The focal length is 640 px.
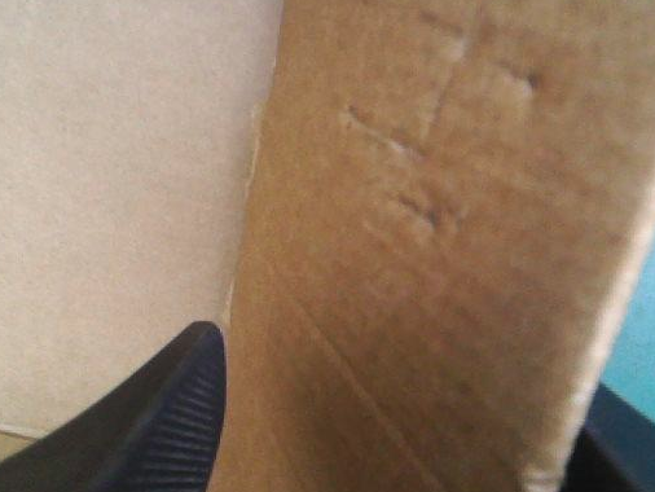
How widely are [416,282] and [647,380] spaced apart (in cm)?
12.3

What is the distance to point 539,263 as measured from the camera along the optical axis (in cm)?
7.3

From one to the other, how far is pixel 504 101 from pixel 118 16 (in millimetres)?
114

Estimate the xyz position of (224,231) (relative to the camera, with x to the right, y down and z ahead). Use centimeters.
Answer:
(-2.8, -0.4, 17.3)

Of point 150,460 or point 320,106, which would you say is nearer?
point 150,460

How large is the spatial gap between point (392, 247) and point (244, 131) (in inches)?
3.07

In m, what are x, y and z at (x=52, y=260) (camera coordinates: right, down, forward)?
(-0.075, 0.004, 0.180)

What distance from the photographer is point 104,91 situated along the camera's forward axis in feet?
0.53

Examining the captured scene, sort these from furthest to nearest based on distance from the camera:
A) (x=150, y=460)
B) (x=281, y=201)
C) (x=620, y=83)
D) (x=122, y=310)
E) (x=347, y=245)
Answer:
(x=122, y=310) > (x=281, y=201) > (x=347, y=245) > (x=150, y=460) > (x=620, y=83)

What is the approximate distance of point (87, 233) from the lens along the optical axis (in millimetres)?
177

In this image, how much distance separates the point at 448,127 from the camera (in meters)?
0.09

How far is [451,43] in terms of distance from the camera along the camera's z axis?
86mm

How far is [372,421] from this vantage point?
4.08 inches

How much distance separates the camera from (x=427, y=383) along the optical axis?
0.299 ft

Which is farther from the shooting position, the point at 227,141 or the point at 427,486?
the point at 227,141

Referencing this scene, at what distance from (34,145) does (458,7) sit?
12.6 centimetres

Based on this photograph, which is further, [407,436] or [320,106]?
[320,106]

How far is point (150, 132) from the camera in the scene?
166 millimetres

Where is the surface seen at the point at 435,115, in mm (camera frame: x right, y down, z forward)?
(15, -18, 89)

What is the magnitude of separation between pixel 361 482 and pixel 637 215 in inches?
2.56

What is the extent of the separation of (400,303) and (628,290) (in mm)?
37

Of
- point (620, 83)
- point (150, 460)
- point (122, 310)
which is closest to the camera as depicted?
point (620, 83)

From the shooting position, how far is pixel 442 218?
88mm
